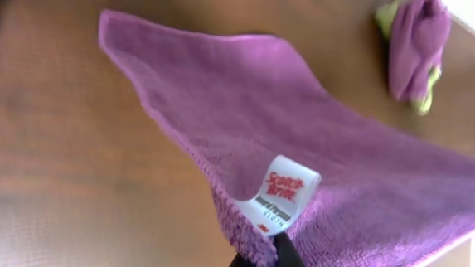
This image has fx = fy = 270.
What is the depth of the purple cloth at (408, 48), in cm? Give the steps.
Physical size ≈ 9.1 cm
Opposite edges: (390, 46), (442, 52)
Apparent size = sqrt((442 - 390)^2 + (52 - 46)^2) = 52 px
Distance from the camera = focal length * physical size / apparent size = 270 * 9.1 / 52 = 47.2 cm
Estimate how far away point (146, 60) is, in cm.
23.8
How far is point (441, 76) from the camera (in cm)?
62.1
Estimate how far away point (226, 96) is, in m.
0.281
